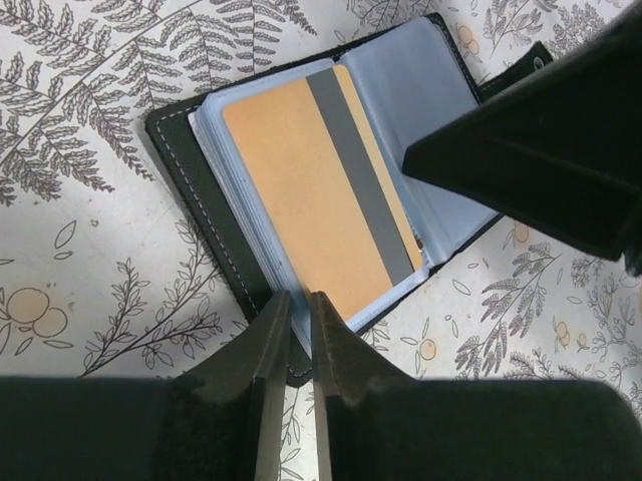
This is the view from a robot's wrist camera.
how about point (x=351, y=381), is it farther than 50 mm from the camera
yes
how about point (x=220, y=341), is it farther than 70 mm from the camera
yes
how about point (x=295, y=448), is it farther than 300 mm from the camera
no
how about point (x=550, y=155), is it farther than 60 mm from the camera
yes
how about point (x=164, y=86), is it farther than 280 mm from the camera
no
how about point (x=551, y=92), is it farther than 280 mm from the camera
no
